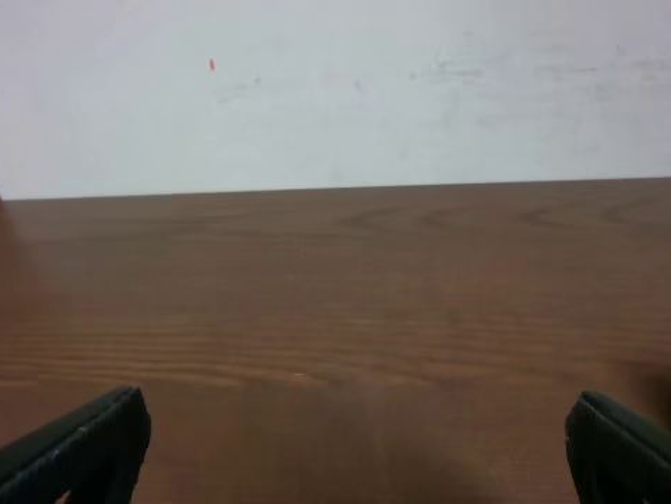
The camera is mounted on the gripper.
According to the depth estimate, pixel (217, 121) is 577 millimetres from the camera.
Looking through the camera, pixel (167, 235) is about 538 millimetres away.
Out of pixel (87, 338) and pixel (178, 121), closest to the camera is pixel (87, 338).
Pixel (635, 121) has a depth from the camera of 523 millimetres.
